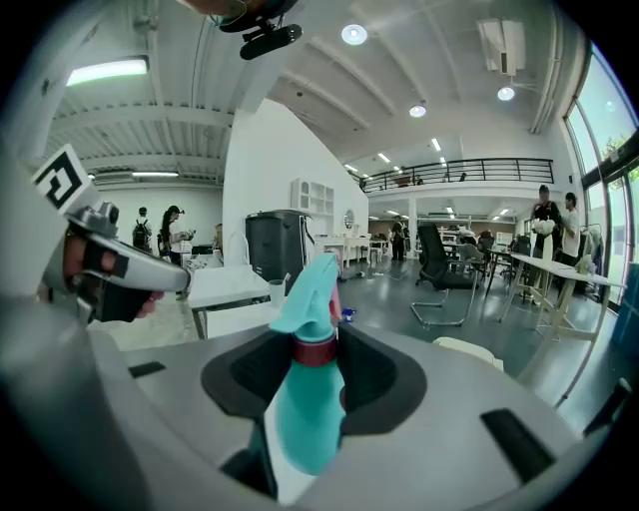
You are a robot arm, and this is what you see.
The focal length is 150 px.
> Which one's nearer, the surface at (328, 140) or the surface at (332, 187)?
The surface at (332, 187).
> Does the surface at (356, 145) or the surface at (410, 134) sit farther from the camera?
The surface at (356, 145).
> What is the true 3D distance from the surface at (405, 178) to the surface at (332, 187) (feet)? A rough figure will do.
12 ft.
